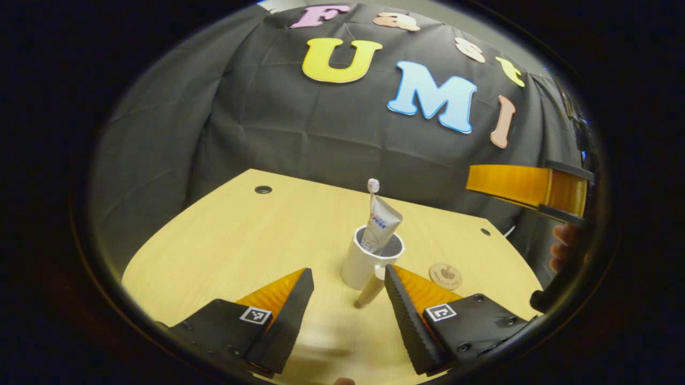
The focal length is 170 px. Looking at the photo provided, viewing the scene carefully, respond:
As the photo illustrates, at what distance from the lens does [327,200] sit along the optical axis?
537mm

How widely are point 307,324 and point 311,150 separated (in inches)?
25.78

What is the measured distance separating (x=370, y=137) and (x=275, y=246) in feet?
1.797

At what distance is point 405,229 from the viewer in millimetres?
458

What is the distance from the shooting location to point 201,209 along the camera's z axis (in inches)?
13.53

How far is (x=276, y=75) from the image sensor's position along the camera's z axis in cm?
50.8

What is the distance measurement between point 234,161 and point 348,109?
0.603 meters

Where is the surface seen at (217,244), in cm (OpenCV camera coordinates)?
(-25.6, 10.8, 26.9)

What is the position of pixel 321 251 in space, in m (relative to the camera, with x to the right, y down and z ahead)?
(-0.043, 0.123, 0.332)

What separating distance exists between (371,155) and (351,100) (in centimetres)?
26.8

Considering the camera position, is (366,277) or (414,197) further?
(414,197)

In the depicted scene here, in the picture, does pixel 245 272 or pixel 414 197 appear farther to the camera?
pixel 414 197

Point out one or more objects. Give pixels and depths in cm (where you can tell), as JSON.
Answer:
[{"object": "toothpaste tube", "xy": [381, 229], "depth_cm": 19.3}, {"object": "toothbrush", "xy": [373, 188]}, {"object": "white cup", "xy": [362, 263], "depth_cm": 22.7}, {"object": "coaster", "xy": [445, 276], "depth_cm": 29.5}]

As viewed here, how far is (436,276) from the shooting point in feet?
0.965

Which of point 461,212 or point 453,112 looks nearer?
point 453,112

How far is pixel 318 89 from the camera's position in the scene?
54.3cm

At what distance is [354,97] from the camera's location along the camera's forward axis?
0.551m

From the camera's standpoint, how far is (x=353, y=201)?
563mm
